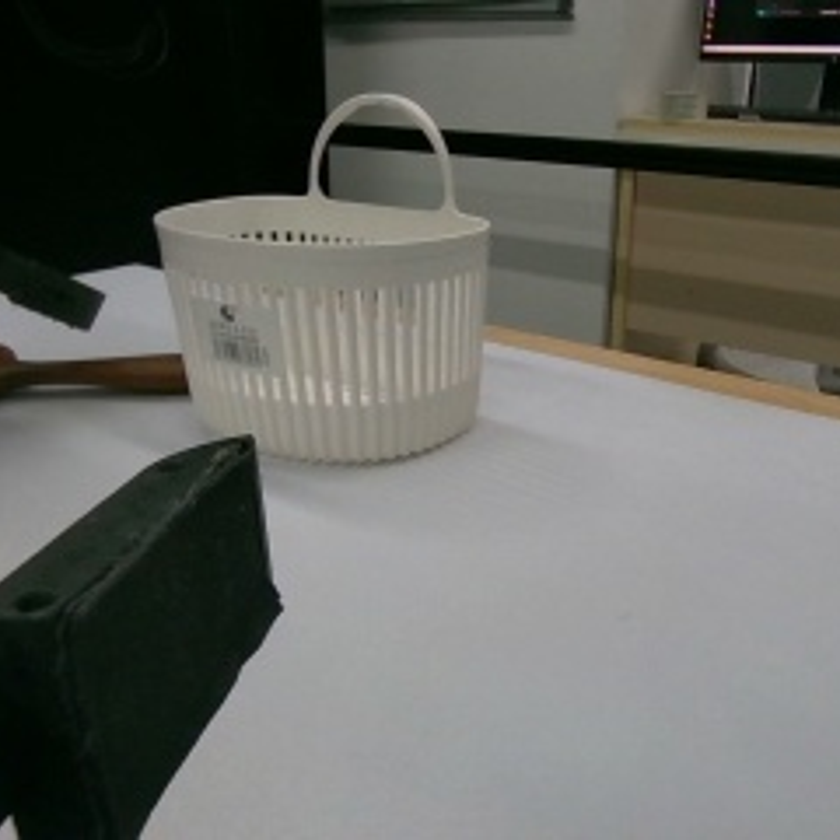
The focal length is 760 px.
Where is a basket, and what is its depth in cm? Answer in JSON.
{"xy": [323, 288], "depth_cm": 30.7}
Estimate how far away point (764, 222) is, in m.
1.40
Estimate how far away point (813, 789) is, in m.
0.19
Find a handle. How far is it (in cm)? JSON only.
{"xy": [372, 99], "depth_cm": 37.4}
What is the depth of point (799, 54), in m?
1.62
